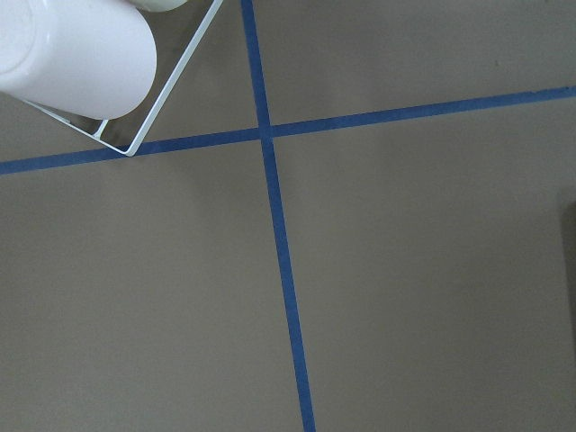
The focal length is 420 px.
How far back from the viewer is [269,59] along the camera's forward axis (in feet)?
1.140

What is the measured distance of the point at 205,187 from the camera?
1.130ft

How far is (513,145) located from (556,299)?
138mm

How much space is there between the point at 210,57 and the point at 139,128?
82 millimetres

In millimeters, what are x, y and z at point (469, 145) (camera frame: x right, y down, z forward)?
(154, -62, 357)

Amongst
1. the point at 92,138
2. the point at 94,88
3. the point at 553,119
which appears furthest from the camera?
the point at 553,119

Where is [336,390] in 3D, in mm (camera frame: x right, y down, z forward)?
(40, 144, 351)

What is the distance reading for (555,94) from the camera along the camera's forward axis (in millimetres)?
361

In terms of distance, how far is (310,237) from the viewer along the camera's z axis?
349 mm

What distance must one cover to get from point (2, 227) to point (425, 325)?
14.03 inches

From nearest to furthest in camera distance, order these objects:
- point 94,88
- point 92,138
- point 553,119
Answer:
1. point 94,88
2. point 92,138
3. point 553,119

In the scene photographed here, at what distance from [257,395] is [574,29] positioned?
41.6cm

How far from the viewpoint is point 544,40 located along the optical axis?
36.0cm

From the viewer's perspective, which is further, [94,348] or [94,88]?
[94,348]

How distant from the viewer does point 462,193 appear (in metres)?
0.356

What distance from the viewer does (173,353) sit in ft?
1.126

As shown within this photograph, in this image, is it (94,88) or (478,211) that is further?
(478,211)

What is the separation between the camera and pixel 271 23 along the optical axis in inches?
13.68

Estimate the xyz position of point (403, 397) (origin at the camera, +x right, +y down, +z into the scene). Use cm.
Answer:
(9.7, 15.1, 35.4)

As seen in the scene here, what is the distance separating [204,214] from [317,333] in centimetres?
13.6

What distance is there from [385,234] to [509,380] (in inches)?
6.54

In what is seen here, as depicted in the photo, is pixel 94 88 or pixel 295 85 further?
pixel 295 85

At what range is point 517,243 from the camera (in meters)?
0.359
